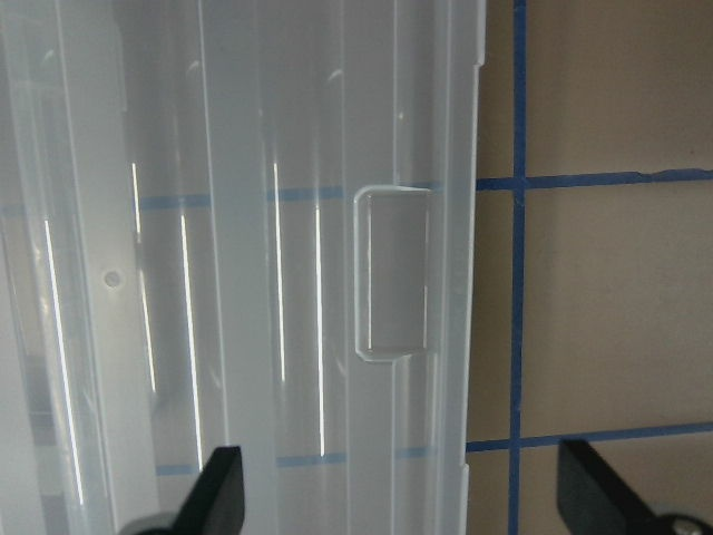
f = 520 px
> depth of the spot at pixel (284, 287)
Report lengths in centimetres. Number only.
43.8
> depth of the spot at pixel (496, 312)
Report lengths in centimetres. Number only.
45.6
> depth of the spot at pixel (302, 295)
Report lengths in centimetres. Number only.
44.1
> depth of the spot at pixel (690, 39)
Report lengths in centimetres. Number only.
42.2
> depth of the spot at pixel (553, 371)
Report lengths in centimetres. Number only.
47.1
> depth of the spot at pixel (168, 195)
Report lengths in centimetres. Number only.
41.6
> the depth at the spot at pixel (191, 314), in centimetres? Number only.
43.6
